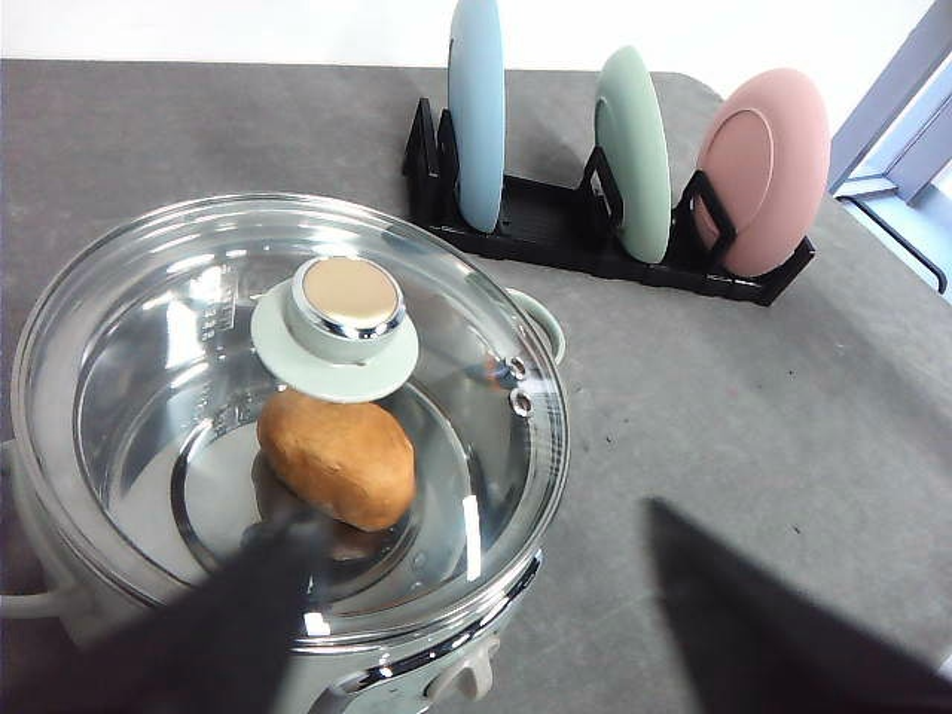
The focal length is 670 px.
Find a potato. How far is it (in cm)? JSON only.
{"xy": [342, 457], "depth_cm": 33.5}
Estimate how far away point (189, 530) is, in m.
0.359
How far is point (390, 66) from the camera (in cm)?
82.9
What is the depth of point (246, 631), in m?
0.093
